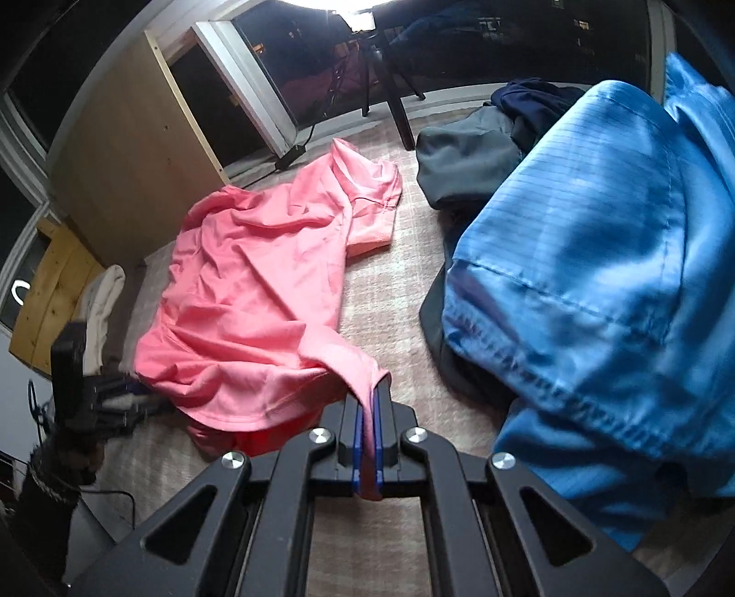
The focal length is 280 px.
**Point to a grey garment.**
<464, 161>

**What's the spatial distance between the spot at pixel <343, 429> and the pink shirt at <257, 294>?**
0.244 metres

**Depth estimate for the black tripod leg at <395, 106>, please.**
0.325 metres

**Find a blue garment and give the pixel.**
<597, 294>

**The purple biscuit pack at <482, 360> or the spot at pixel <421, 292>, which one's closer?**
Not found

